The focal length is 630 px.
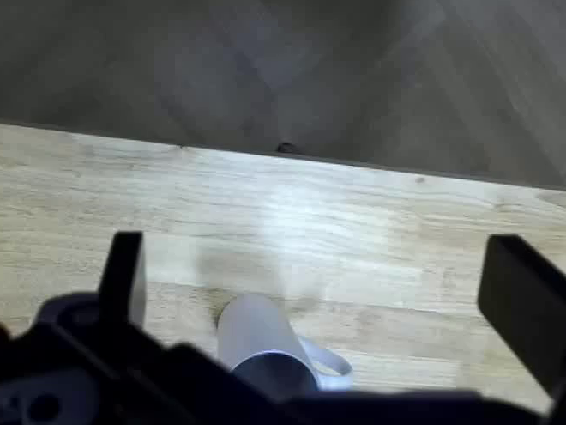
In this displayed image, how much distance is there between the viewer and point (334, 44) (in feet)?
4.691

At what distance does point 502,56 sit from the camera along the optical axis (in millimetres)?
1505

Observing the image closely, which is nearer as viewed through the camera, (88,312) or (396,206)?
(88,312)

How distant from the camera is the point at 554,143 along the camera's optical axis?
1.581 meters

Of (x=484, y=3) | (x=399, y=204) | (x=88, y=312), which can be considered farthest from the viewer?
(x=484, y=3)

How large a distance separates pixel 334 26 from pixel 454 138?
0.391m

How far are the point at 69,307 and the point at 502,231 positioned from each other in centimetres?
59.8

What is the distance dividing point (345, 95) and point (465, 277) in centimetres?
86.9

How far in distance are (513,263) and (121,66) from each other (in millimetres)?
1317

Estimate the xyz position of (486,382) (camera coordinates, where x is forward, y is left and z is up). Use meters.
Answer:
(0.702, -0.209, -0.176)

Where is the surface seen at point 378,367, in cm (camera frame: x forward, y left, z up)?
(67.7, -9.6, -15.9)

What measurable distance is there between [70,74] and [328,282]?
949 millimetres

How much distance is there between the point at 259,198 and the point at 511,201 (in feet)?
0.808

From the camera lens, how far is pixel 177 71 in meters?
1.383

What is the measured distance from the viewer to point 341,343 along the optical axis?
2.176 feet

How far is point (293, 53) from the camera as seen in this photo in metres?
1.419

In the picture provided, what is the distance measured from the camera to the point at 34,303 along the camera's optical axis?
0.599 metres

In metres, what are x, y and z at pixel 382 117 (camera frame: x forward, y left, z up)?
(1.493, -0.225, 0.222)

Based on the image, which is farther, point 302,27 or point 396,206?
point 302,27

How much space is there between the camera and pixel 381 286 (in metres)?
0.652

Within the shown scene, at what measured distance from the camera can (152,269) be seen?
609 millimetres

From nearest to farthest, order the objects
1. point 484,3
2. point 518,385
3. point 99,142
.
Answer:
point 99,142 → point 518,385 → point 484,3

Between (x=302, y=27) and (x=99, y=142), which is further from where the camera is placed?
(x=302, y=27)
